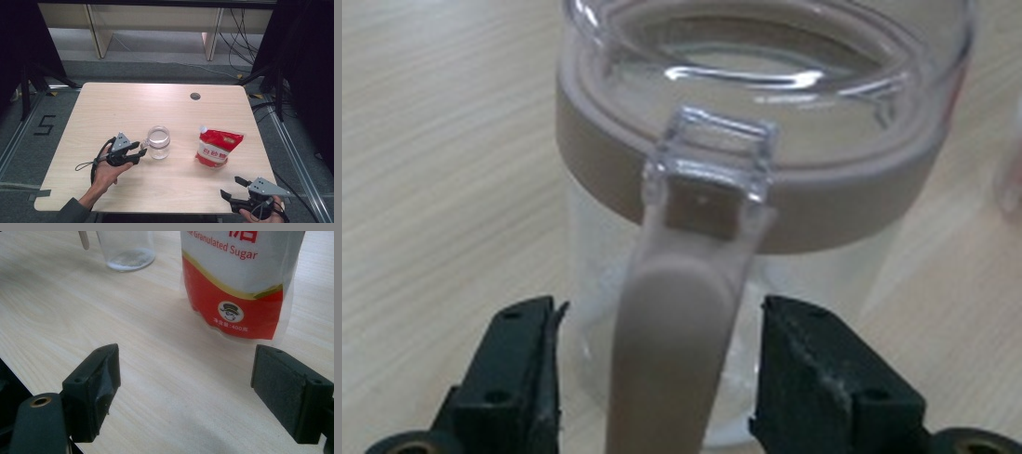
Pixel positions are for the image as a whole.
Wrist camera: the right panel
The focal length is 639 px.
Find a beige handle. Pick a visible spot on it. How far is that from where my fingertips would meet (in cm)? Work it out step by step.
Where the fingertips would meet: pixel (666, 344), depth ≈ 11.4 cm
Beige handle: pixel (665, 376), depth ≈ 8.3 cm
Forward = object depth - fingertip depth = 8.3 - 11.4 = -3.1 cm
Right of the fingertips ≈ -0.3 cm
Down from the fingertips ≈ 0.2 cm
Distance = √(forward² + right² + down²) = √((-3.1)² + (-0.3)² + 0.2²) = 3.1 cm
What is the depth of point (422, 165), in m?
0.25
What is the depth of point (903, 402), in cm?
7.3
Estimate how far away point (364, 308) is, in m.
0.20
